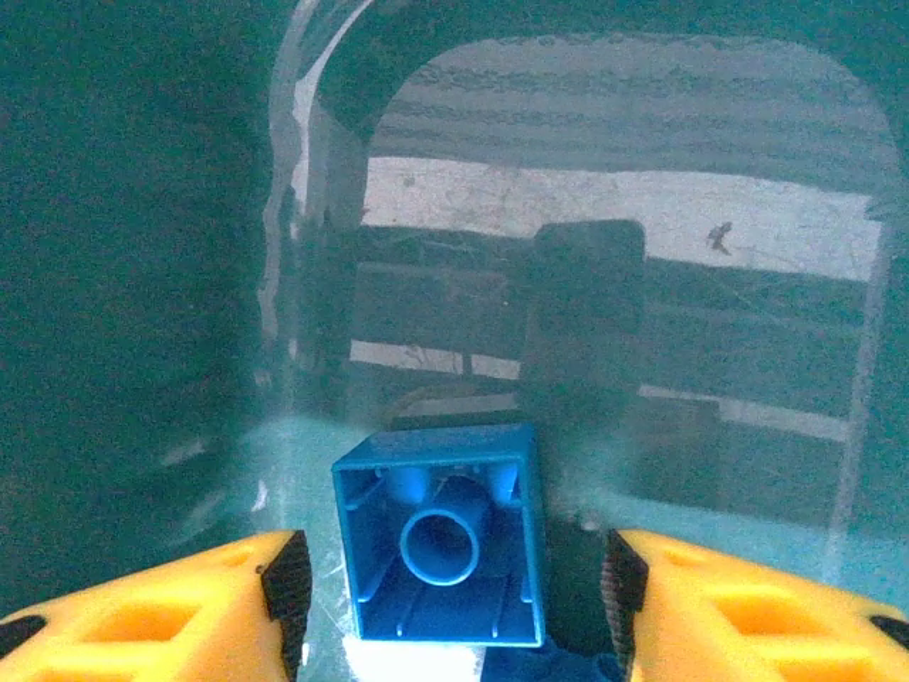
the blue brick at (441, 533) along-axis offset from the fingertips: 7 millimeters
